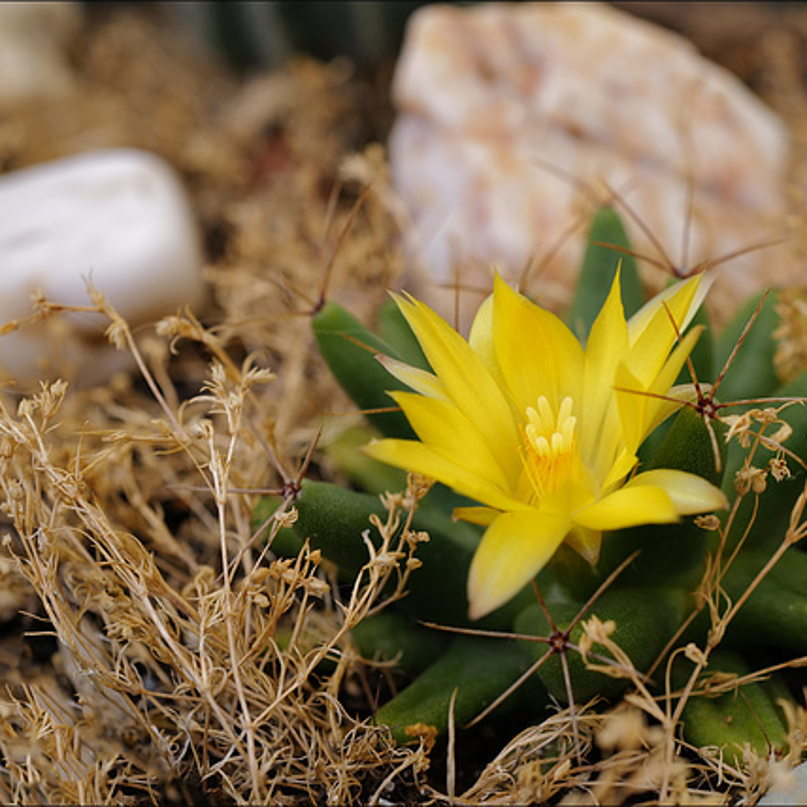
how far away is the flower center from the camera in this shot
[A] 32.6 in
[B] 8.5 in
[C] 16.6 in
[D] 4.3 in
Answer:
B
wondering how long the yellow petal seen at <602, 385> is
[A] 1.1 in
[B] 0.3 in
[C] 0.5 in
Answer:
A
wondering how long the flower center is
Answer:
0.5 in.
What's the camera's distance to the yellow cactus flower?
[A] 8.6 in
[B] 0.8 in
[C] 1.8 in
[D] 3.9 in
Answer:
A
